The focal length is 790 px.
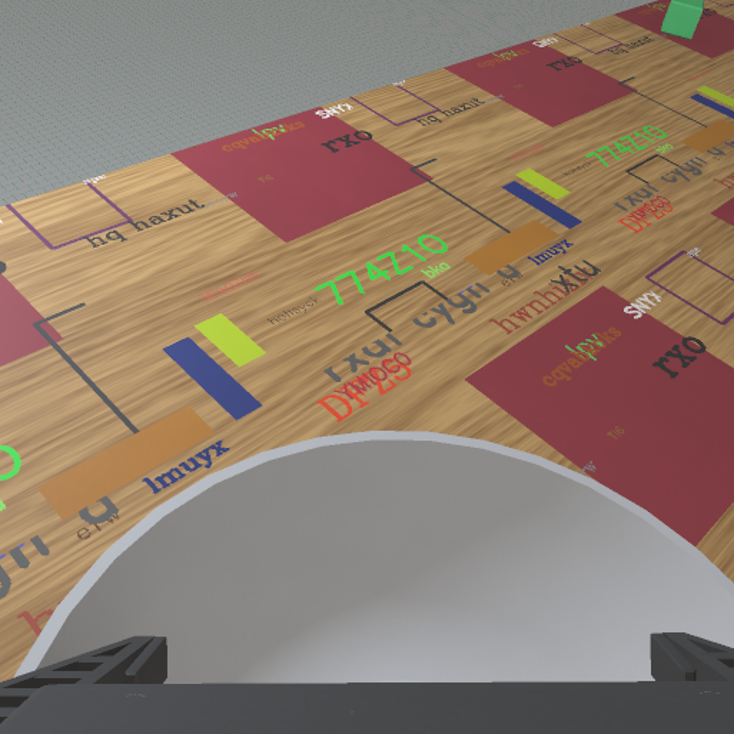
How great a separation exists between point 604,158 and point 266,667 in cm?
32.7

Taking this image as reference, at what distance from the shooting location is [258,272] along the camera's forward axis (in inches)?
12.22

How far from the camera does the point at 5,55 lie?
186.6 centimetres

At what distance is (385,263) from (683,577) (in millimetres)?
179

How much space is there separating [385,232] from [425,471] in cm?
16.1

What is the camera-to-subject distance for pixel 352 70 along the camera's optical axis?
2.059 meters

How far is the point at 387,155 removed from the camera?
0.389 m

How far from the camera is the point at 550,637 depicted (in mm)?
201

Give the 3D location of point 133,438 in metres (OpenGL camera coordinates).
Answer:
(-0.072, -0.022, -0.245)

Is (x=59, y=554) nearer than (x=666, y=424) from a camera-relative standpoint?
Yes

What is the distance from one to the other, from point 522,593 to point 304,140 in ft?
0.850

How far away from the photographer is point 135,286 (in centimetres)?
29.5

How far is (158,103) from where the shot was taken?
179.9 centimetres

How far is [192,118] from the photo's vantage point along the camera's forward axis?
5.821 ft

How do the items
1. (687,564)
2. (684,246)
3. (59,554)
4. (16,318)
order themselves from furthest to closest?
(684,246), (16,318), (59,554), (687,564)

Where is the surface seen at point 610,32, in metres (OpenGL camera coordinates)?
(0.170, 0.234, -0.552)
